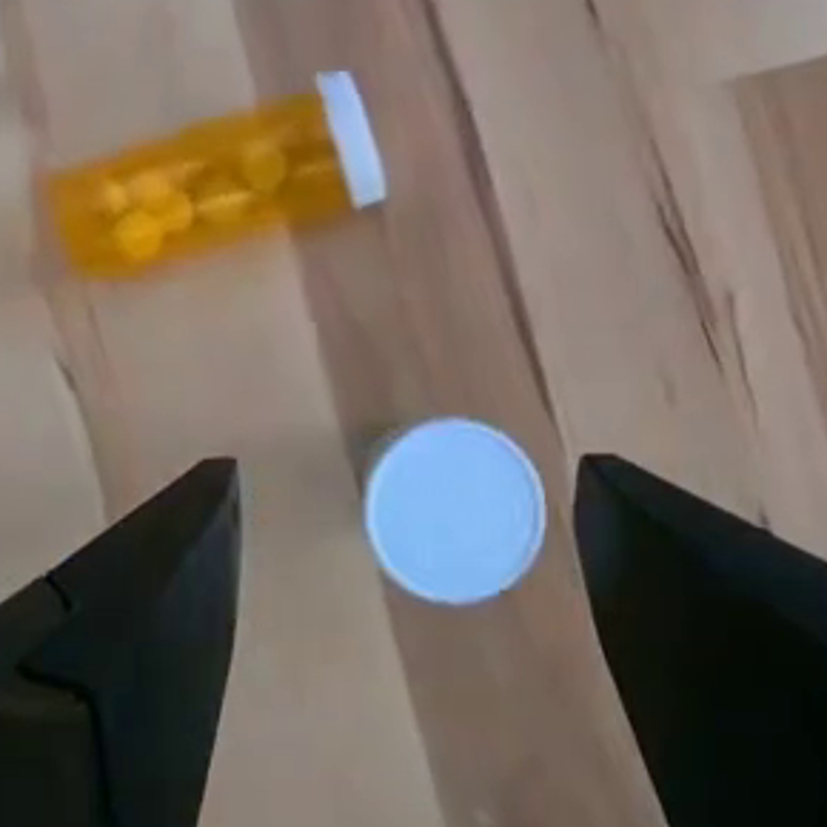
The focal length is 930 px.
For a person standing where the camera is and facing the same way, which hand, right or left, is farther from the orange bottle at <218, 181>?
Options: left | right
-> right
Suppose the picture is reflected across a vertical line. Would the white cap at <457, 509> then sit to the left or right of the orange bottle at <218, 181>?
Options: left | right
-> left
